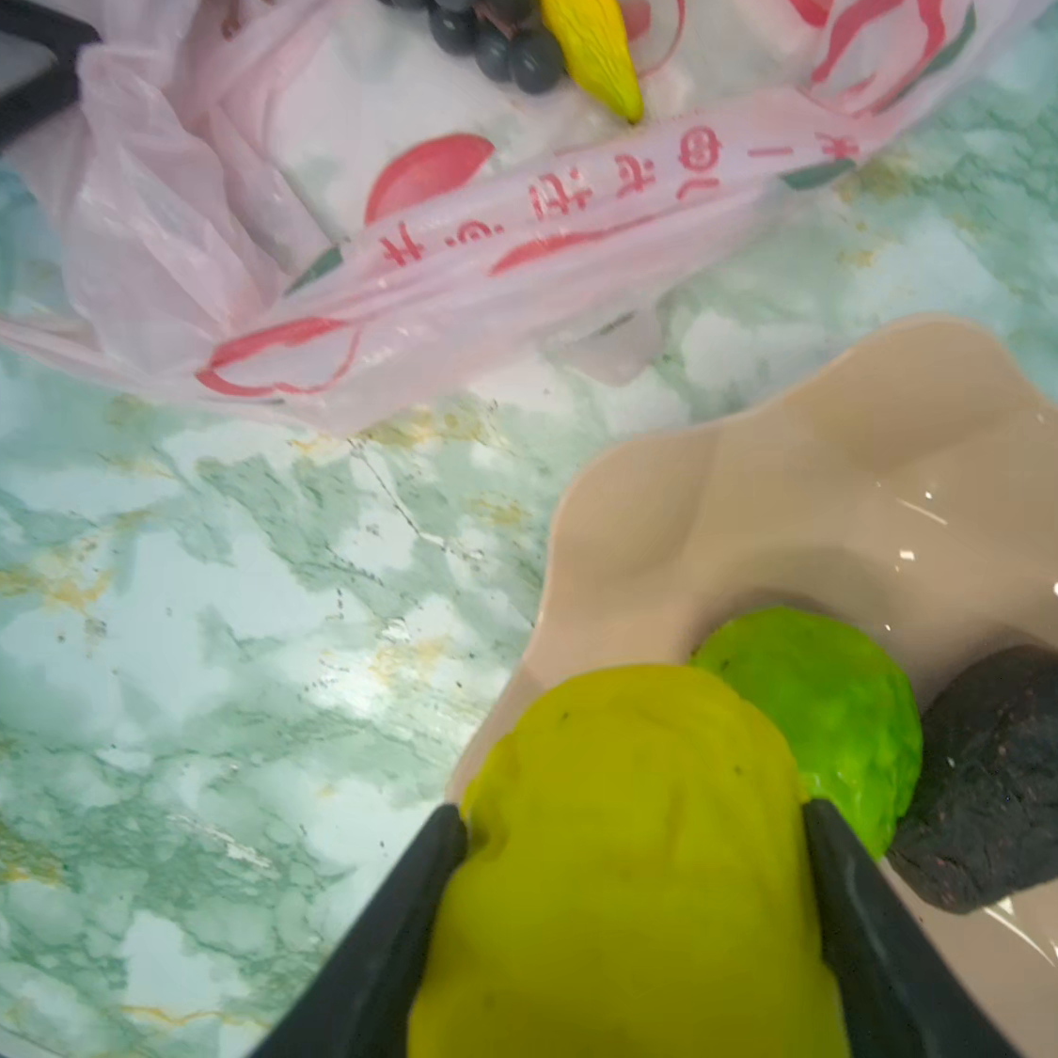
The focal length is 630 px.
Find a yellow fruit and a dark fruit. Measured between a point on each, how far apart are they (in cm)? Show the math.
Yellow fruit: pixel (582, 13), depth ≈ 20.9 cm
Dark fruit: pixel (538, 60), depth ≈ 21.6 cm
Difference in the image plane ≈ 1.9 cm
Depth difference = 21.6 − 20.9 = 0.7 cm
Straight-line distance = √(difference in the image plane² + depth difference²) = √(1.9² + 0.7²) = 2.0 cm
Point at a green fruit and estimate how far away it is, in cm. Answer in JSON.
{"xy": [795, 660], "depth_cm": 17.0}
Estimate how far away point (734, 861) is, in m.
0.076
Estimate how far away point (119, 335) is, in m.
0.197
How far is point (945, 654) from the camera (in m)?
0.219
